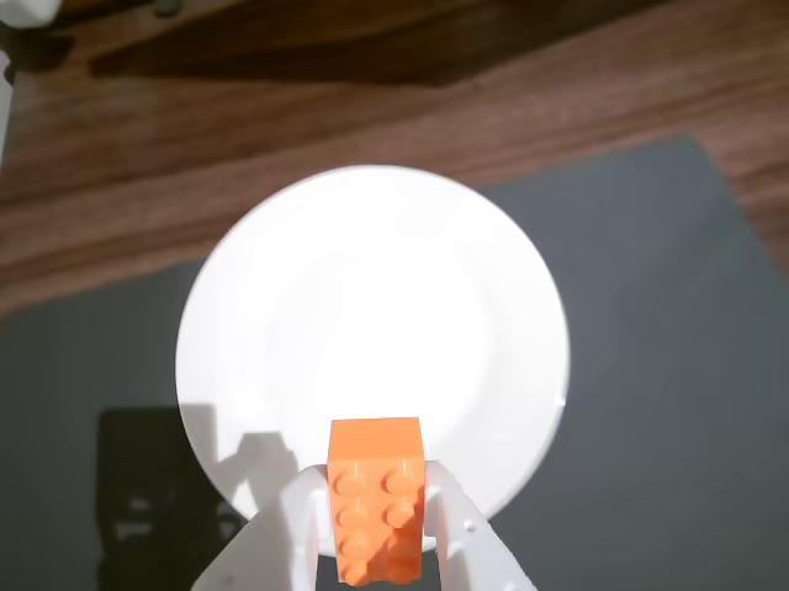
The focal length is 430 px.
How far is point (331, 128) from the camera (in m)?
0.264
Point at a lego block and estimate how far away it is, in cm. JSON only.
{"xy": [377, 498], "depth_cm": 8.7}
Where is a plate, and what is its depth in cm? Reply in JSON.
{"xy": [370, 308], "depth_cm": 21.3}
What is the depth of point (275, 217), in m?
0.216
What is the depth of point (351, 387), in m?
0.199
